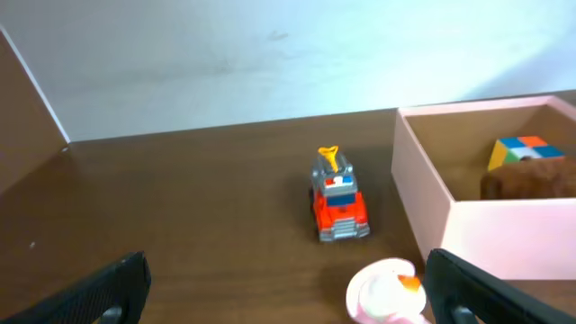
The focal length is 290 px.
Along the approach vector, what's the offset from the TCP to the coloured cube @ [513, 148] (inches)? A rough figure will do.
~10 in
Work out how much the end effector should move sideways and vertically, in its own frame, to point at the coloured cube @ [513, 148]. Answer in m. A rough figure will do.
right 0.27 m and down 0.07 m
